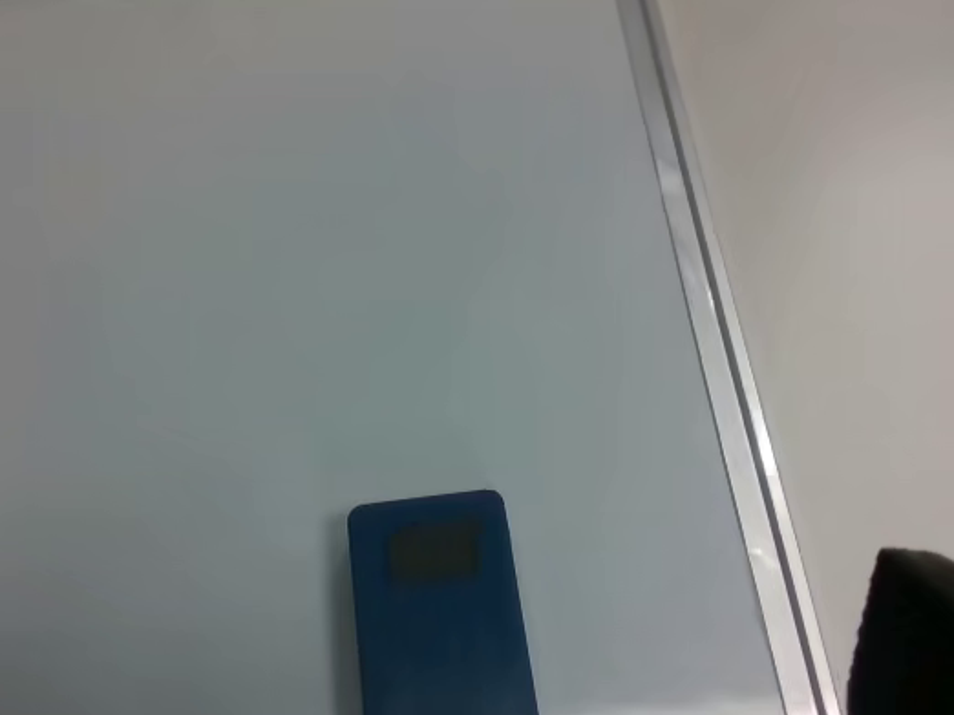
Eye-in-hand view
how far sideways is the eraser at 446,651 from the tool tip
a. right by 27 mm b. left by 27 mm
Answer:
a
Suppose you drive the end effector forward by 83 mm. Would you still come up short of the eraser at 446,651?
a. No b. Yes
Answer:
b
